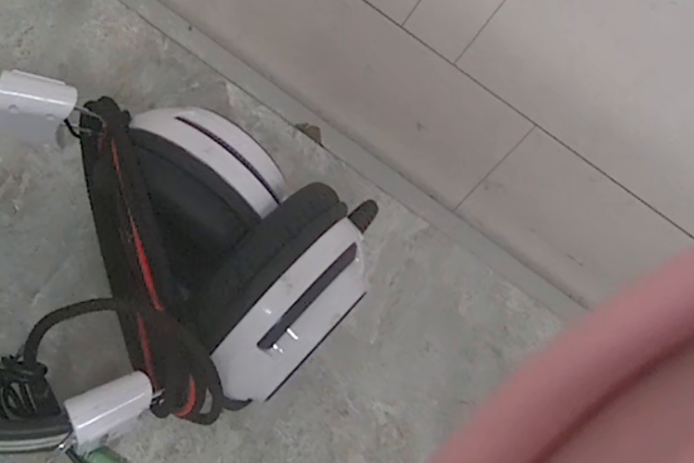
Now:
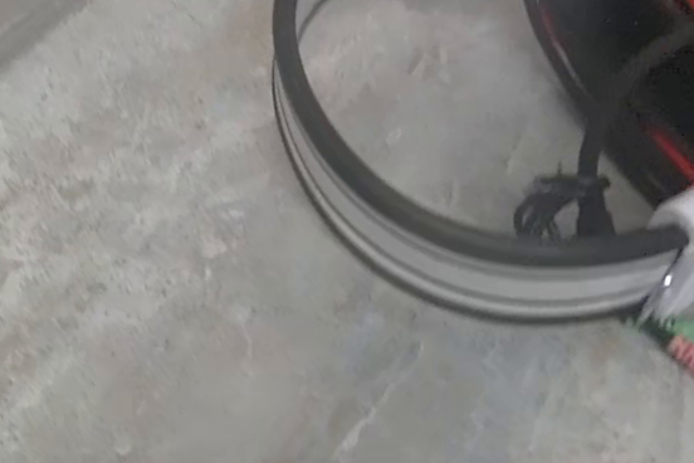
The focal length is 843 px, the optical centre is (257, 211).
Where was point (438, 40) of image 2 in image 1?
[27, 163]
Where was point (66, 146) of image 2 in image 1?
out of view
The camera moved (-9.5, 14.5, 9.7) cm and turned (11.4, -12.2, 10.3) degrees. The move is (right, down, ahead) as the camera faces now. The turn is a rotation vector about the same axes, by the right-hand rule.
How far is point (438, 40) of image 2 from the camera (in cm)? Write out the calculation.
Match in image 1: (27, 163)
Lens distortion: small, but non-square pixels can throw off triangulation
Depth ~ 35.1 cm
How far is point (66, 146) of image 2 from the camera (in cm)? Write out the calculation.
Match in image 1: out of view, so can't triangulate
Depth ~ 28.3 cm
